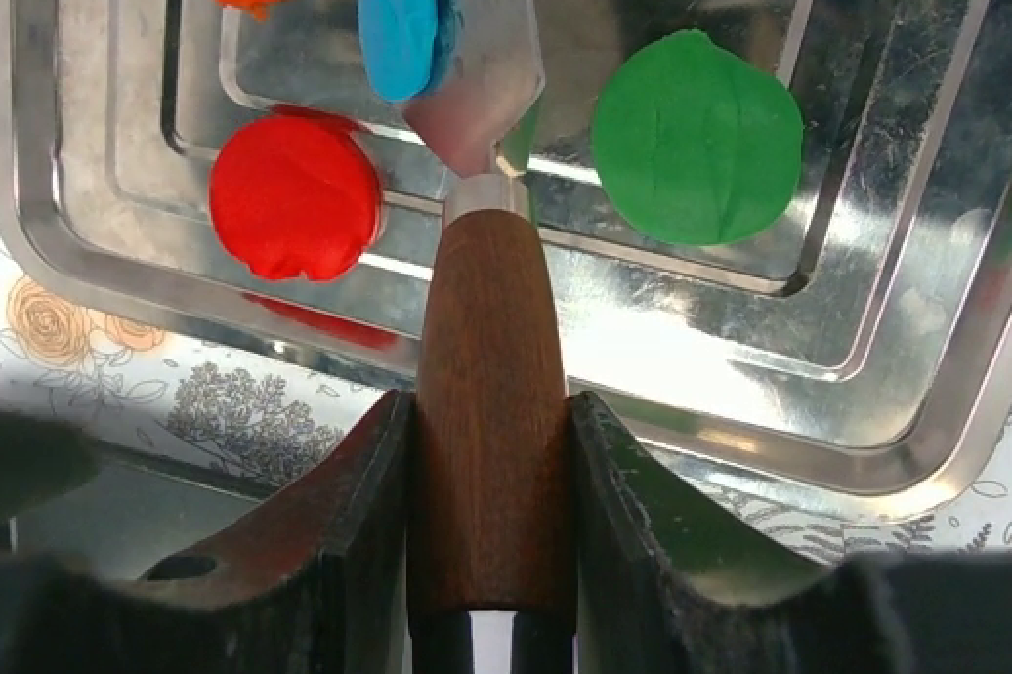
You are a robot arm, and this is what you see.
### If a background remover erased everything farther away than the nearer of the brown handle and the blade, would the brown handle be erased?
No.

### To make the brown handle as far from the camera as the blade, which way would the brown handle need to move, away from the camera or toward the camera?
Away from the camera.

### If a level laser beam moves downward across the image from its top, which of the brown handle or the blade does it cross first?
The blade.

